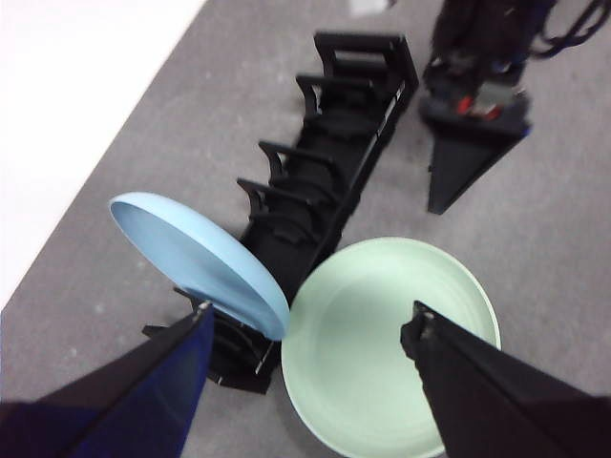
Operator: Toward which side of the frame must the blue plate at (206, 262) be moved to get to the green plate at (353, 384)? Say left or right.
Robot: right
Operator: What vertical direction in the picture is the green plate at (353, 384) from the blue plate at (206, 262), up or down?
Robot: down
